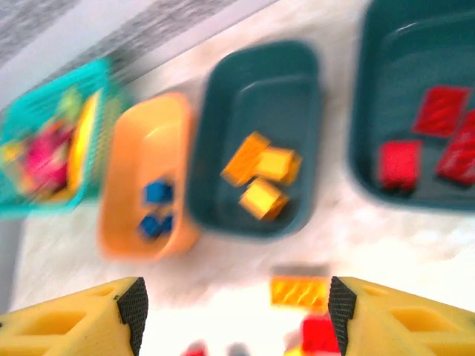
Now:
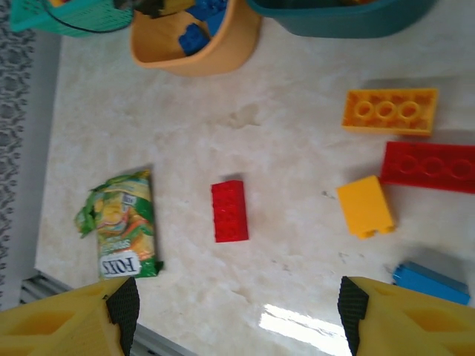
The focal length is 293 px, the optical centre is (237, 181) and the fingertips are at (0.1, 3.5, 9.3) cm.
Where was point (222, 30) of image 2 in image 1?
[174, 235]
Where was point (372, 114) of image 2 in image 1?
[289, 295]
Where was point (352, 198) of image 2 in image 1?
out of view
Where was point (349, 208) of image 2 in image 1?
out of view
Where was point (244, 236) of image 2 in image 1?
out of view
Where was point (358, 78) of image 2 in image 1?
[277, 260]
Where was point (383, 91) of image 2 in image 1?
[293, 278]
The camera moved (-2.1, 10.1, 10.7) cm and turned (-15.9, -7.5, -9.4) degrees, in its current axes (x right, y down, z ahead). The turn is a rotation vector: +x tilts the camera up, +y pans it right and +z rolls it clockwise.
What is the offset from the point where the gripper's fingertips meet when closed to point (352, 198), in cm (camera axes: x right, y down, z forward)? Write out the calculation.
In image 1: out of view, so can't triangulate
Depth ≈ 22.2 cm
Right of the camera = (x - centre x) × depth / focal length = (352 - 237) × 22.2 / 293 = 8.7 cm
Down from the camera = (y - centre y) × depth / focal length = (198 - 181) × 22.2 / 293 = 1.3 cm
Offset = (right, down, depth) - fingertips = (8.7, 1.3, 22.2) - (0.1, 3.5, 9.3) = (8.6, -2.2, 12.9) cm
If I closed now, would that point be between the fingertips? no
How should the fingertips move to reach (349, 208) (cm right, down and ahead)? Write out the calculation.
In image 1: out of view, so can't triangulate
Depth ≈ 22.2 cm
Right of the camera = (x - centre x) × depth / focal length = (349 - 237) × 22.2 / 293 = 8.5 cm
Down from the camera = (y - centre y) × depth / focal length = (208 - 181) × 22.2 / 293 = 2.0 cm
Offset = (right, down, depth) - fingertips = (8.5, 2.0, 22.2) - (0.1, 3.5, 9.3) = (8.4, -1.5, 12.9) cm
If I closed now, would that point be between the fingertips? no
